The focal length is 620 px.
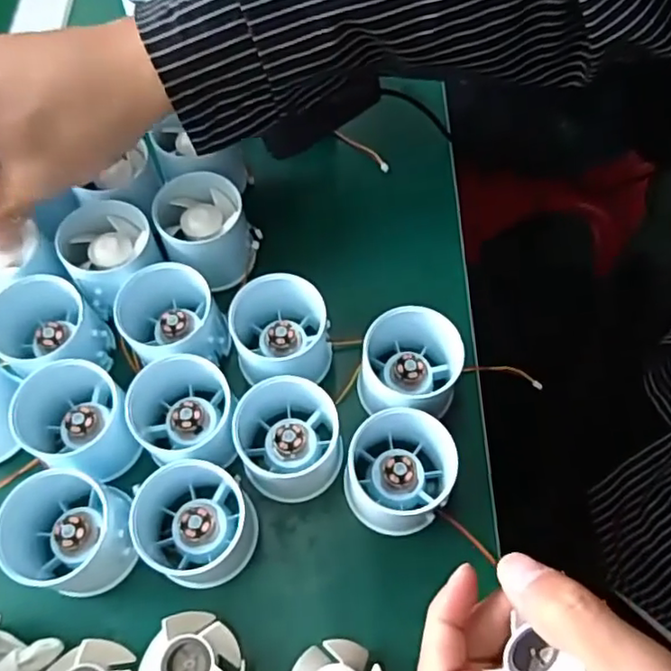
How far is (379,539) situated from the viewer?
1.053 ft

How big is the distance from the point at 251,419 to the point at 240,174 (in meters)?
0.175

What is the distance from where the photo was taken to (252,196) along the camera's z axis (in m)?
0.426

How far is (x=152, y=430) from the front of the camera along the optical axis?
33.1 cm

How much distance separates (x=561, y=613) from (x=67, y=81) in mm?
296

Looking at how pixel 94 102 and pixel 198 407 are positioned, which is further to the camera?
pixel 198 407

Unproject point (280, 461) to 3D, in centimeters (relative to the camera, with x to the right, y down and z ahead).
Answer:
(-2.9, 6.6, 32.5)

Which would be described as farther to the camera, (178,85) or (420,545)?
(420,545)

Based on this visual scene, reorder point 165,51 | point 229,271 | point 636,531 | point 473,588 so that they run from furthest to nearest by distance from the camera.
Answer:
point 636,531, point 229,271, point 165,51, point 473,588

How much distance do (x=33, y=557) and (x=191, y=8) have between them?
276mm

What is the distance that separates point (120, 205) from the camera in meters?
0.362

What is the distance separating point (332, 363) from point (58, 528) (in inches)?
6.63

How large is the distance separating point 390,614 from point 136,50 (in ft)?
0.963

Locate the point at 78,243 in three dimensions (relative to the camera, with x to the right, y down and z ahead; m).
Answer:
(-0.149, -0.053, 0.359)

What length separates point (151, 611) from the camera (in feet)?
1.026

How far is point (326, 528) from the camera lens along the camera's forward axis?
0.324 metres

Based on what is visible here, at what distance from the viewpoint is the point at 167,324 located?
1.136ft

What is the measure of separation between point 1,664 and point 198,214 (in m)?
0.246

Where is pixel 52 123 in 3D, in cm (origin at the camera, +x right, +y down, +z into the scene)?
(-13.0, -9.8, 28.4)

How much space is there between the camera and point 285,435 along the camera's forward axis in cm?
31.6

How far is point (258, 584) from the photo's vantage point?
1.030 ft

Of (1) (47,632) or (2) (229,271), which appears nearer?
(1) (47,632)

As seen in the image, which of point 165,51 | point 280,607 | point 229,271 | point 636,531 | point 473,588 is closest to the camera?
point 473,588
